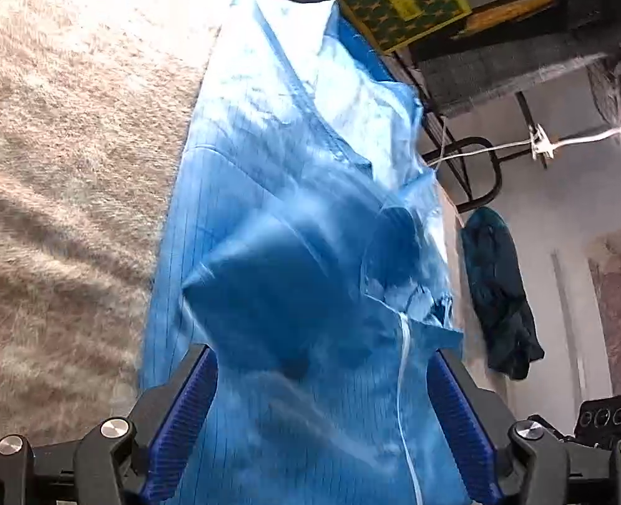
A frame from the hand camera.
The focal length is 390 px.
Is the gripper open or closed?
The gripper is open.
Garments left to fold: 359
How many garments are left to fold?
359 garments
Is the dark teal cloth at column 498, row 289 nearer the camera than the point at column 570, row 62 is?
Yes
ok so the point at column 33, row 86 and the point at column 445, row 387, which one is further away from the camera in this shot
The point at column 33, row 86
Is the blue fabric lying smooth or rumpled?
The blue fabric is rumpled, with part of it bunched up.
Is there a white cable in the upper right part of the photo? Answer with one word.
Yes
